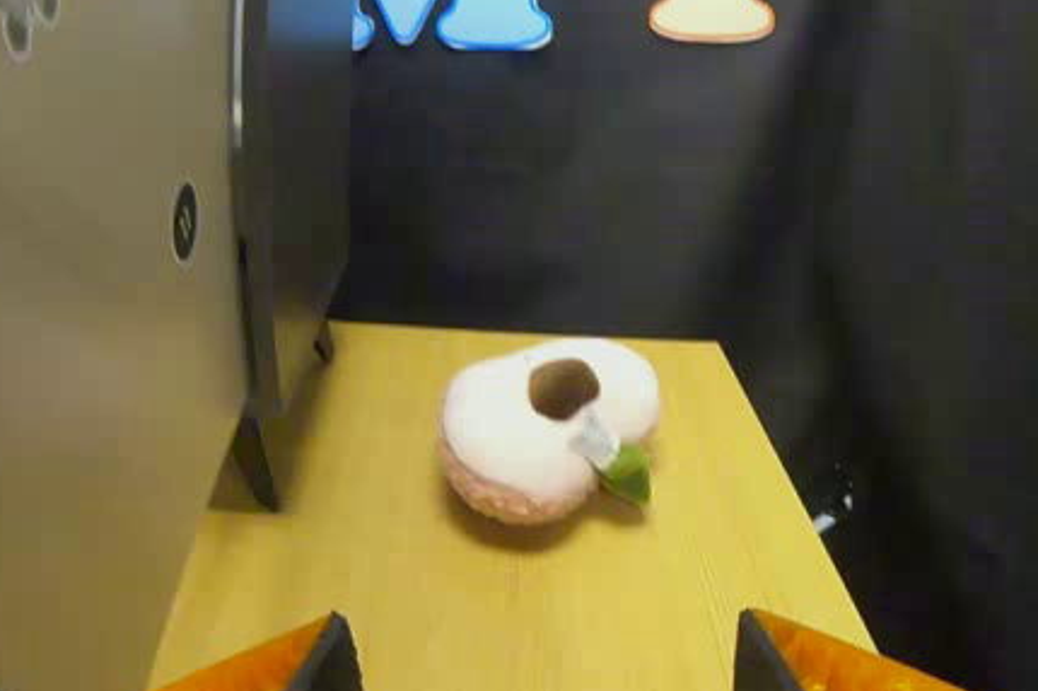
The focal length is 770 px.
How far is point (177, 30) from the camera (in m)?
0.30
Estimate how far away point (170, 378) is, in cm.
33.0
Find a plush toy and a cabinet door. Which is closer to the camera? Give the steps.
Plush toy: pixel (551, 436), depth ≈ 51.1 cm
Cabinet door: pixel (13, 117), depth ≈ 17.9 cm
Depths: 17.9 < 51.1
Answer: cabinet door
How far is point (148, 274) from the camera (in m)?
0.30
